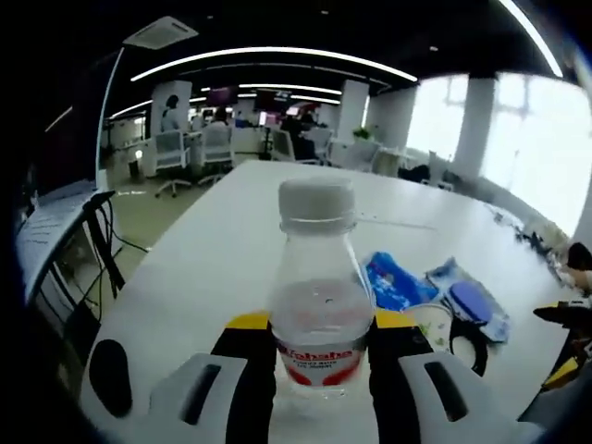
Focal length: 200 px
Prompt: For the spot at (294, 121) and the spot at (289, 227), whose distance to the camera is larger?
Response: spot at (294, 121)

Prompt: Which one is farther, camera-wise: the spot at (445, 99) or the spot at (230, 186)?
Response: spot at (445, 99)

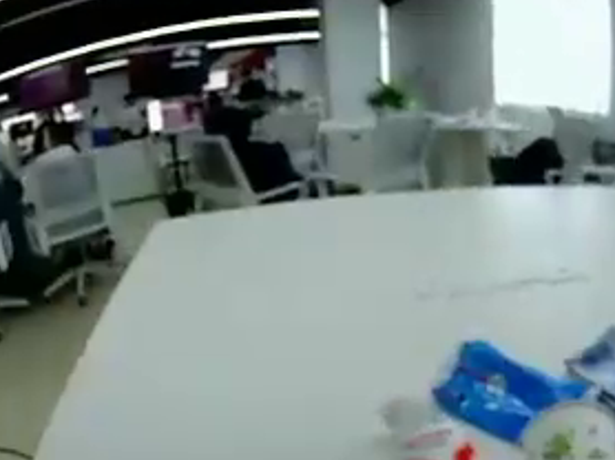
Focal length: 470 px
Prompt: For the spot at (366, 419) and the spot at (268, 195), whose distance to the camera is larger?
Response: spot at (268, 195)

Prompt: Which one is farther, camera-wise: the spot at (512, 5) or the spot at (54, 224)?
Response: spot at (512, 5)

